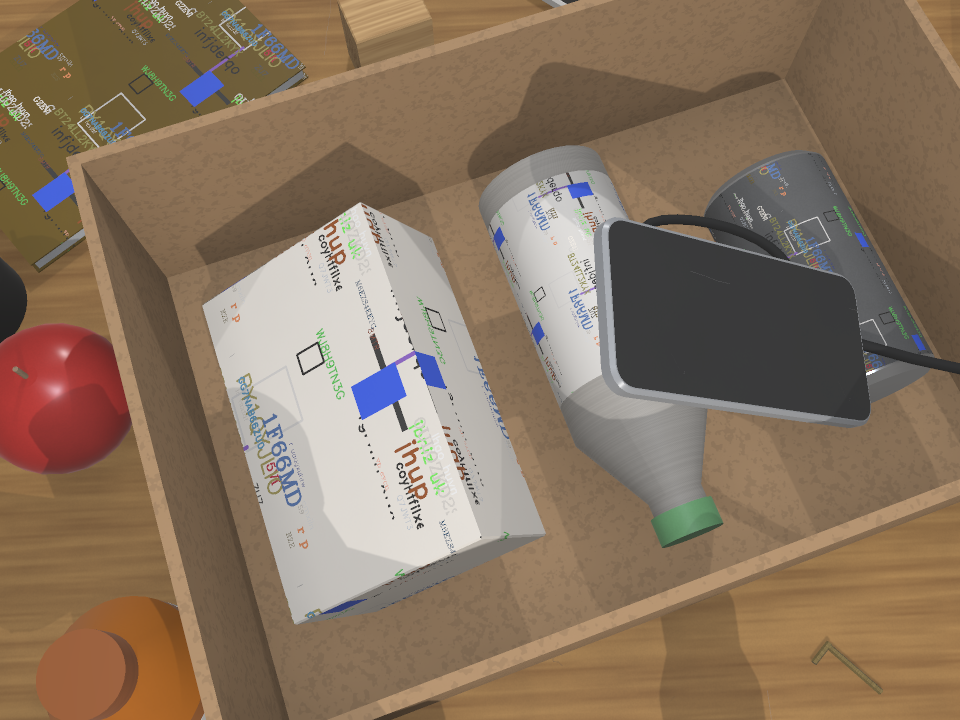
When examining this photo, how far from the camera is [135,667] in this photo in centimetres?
33.4

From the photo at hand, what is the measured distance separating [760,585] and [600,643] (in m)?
0.083

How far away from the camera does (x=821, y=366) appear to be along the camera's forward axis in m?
0.406

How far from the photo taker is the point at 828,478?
481 millimetres

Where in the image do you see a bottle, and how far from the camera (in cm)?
[121,665], 32.5 cm

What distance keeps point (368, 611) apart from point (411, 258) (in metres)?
0.165

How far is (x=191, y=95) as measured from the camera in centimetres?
55.2

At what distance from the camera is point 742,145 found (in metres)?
0.546

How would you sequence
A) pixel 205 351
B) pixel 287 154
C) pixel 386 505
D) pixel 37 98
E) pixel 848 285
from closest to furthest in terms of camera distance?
pixel 386 505 < pixel 848 285 < pixel 287 154 < pixel 205 351 < pixel 37 98

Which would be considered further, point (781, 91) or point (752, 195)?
point (781, 91)

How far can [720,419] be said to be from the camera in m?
0.492

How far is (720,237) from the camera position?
1.600ft

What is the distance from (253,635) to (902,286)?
37.5cm

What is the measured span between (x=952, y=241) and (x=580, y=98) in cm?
19.6

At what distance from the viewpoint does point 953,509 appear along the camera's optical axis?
47.8 cm

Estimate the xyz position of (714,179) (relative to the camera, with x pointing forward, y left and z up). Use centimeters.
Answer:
(53.9, -13.1, 10.1)

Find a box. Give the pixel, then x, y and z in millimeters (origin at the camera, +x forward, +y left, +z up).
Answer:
(366,419), at (404, 48, -25)

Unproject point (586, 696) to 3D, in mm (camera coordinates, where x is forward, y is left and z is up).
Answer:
(450, -50, -157)

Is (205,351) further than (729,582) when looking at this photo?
Yes
